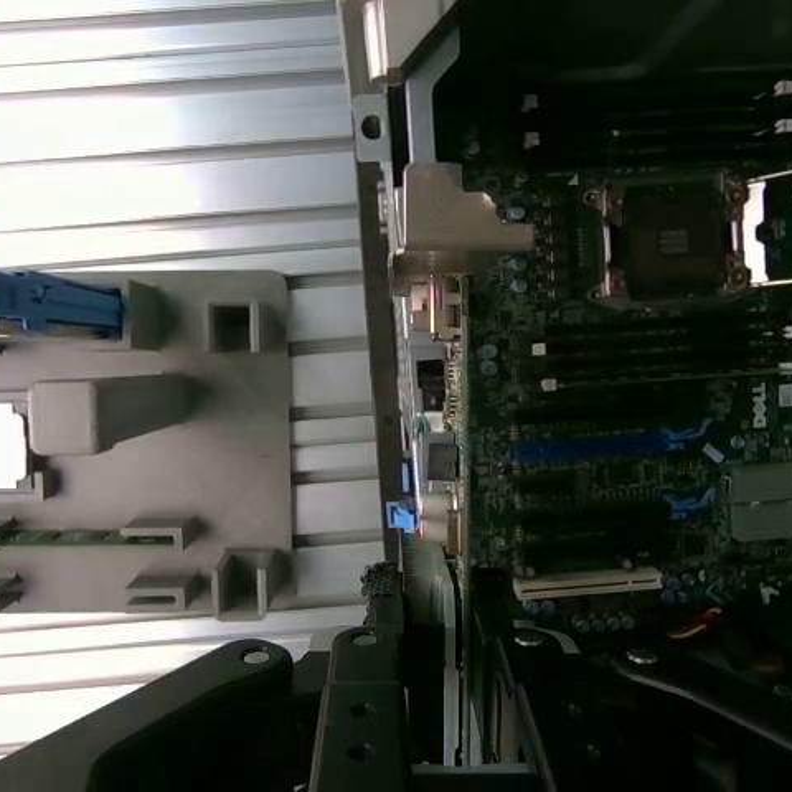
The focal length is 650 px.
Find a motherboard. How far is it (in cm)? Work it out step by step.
Pixel: (690, 391)
Edges: (690, 108), (690, 604)
Size in the image = 604 - 108 = 496 px
Actual size ≈ 29.1 cm
Depth = focal length × actual size / size in the image = 650 × 29.1 / 496 = 38.1 cm
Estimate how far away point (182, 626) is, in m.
0.41
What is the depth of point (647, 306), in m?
0.38
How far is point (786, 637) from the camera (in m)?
0.33
